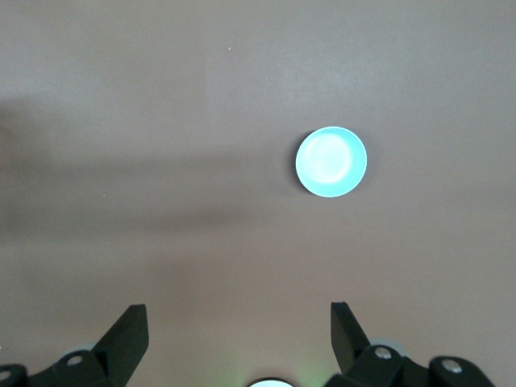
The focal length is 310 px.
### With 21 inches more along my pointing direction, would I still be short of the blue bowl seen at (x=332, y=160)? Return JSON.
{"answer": false}

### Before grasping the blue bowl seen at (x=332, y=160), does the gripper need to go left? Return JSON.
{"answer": false}

